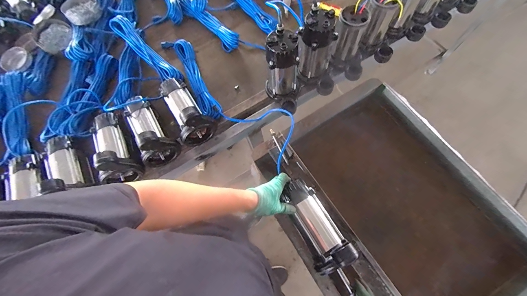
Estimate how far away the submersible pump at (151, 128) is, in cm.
72.9
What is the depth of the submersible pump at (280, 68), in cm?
70.2
